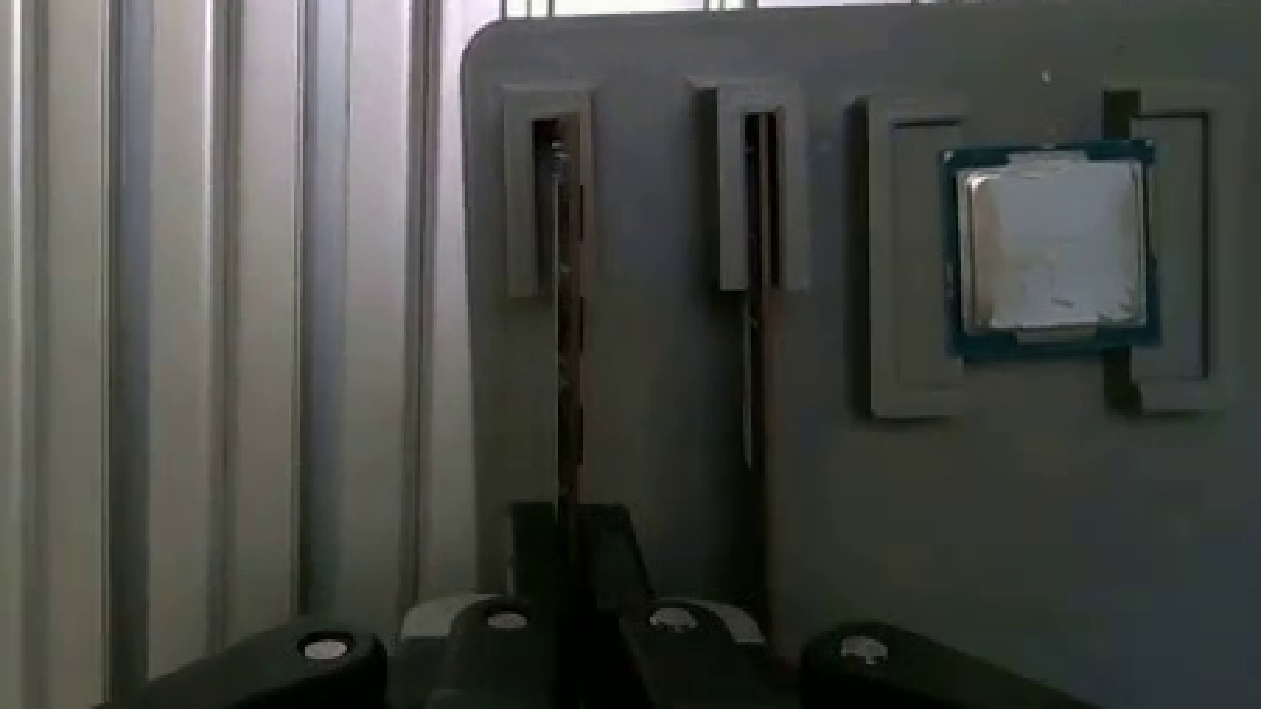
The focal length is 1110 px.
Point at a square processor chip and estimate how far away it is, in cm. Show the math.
Position in the image: (1049, 225)
Endpoints: (1047, 145), (1053, 350)
Span in pixels = sqrt((1053 - 1047)^2 + (350 - 145)^2) = 205 px
True span ≈ 3.6 cm
Depth = focal length * true span / span in pixels = 1110 * 3.6 / 205 = 19.5 cm
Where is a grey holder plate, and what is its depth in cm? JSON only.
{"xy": [1122, 528], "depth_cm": 20.4}
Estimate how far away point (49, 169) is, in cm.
22.1
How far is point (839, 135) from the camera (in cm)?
20.1
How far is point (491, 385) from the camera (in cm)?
21.1
